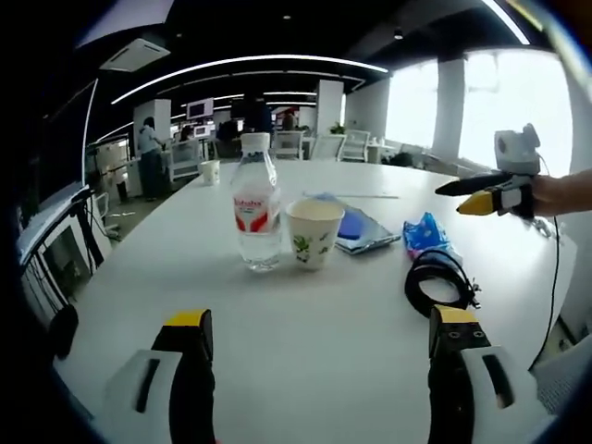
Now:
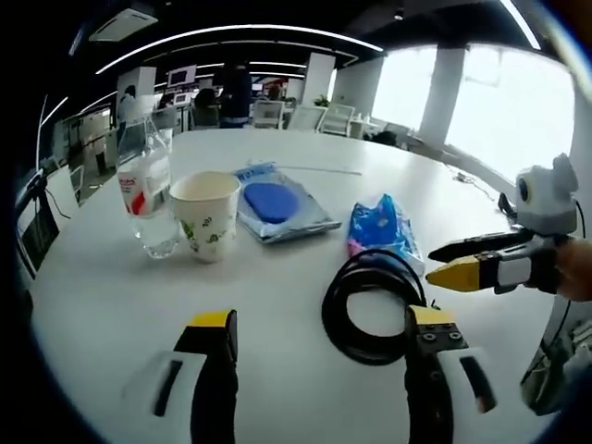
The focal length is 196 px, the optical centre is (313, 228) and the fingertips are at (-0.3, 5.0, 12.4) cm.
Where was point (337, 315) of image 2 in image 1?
[418, 293]
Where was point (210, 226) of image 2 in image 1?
[325, 240]
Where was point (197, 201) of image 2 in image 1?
[321, 220]
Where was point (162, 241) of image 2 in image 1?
[271, 255]
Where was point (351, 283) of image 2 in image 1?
[419, 275]
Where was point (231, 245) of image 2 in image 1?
[328, 256]
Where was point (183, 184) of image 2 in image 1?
[297, 208]
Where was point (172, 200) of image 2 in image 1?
[291, 220]
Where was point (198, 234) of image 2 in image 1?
[313, 247]
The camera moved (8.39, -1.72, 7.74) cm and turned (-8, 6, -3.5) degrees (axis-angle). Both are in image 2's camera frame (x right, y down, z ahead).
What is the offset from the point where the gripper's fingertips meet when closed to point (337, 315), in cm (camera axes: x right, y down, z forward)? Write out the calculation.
Same point in image 1: (418, 293)
Lens distortion: too large to triangulate
Depth ≈ 15.9 cm
Right of the camera ≈ 2.1 cm
Down from the camera ≈ 7.7 cm
Offset = (right, down, depth) − fingertips = (2.1, 7.7, 15.9) − (-0.3, 5.0, 12.4) = (2.4, 2.7, 3.5) cm
Between the fingers? no
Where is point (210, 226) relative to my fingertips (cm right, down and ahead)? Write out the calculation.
Same point in image 1: (325, 240)
Lens distortion: too large to triangulate
Depth ≈ 16.3 cm
Right of the camera ≈ -9.5 cm
Down from the camera ≈ -0.2 cm
Offset = (right, down, depth) − fingertips = (-9.5, -0.2, 16.3) − (-0.3, 5.0, 12.4) = (-9.2, -5.2, 3.9) cm
Between the fingers? no
